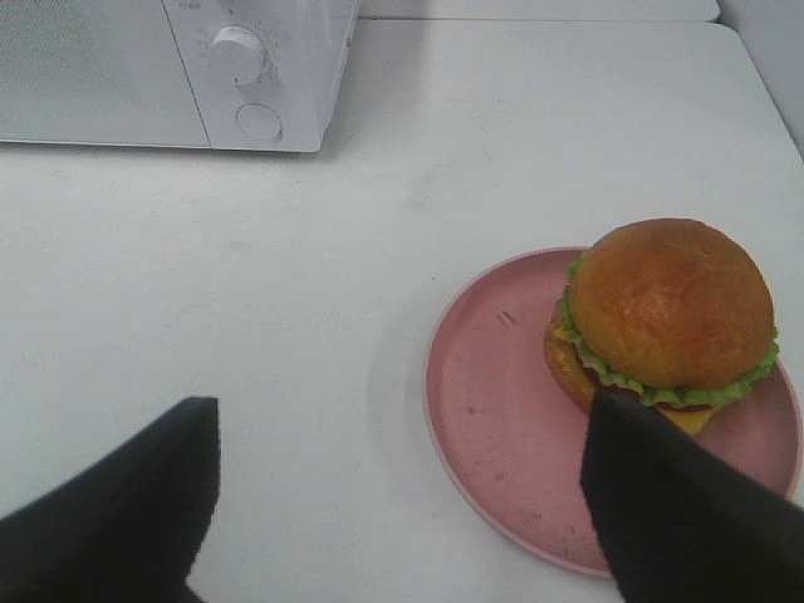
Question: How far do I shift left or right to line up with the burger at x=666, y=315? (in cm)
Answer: right: 13.3 centimetres

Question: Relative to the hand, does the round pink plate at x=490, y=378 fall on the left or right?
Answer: right

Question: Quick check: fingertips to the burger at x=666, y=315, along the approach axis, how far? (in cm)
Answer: around 17.8 centimetres

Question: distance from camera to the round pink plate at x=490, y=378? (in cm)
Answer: around 40.0 centimetres

